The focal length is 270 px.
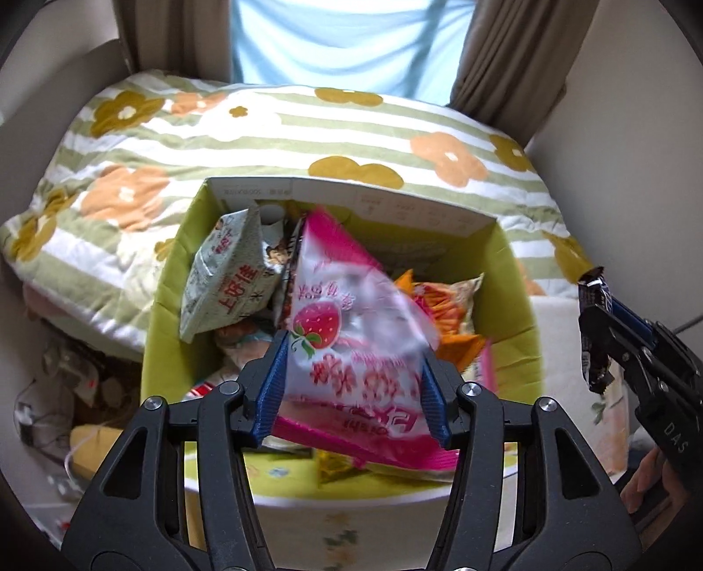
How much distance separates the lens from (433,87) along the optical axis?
3.766ft

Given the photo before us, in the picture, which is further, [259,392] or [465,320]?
[465,320]

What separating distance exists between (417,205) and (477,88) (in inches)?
46.52

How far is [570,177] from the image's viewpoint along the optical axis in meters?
0.869

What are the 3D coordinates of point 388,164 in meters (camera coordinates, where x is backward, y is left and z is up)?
(-0.750, -0.110, 0.306)

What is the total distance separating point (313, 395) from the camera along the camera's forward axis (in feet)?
0.316

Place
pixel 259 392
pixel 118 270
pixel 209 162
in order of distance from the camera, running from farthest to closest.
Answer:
pixel 209 162
pixel 118 270
pixel 259 392

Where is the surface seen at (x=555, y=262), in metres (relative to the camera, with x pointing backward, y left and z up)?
(-0.614, -0.585, 0.015)

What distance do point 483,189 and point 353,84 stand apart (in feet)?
2.842

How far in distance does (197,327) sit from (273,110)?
84.3cm

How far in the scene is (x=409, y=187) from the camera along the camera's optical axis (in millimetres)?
721

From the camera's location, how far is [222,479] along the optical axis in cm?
4.0

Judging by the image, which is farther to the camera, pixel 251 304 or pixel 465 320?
pixel 465 320

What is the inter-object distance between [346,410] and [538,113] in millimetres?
1515

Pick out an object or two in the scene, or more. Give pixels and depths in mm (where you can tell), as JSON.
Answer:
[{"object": "bar", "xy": [593, 290]}, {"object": "open green snack box", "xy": [514, 281], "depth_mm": 235}, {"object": "striped flower quilt", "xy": [308, 136], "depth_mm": 752}, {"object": "pink strawberry candy bag", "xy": [352, 334], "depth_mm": 97}]

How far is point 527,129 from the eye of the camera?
3.428ft

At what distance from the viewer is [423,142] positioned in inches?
32.87

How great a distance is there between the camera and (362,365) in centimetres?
9.3
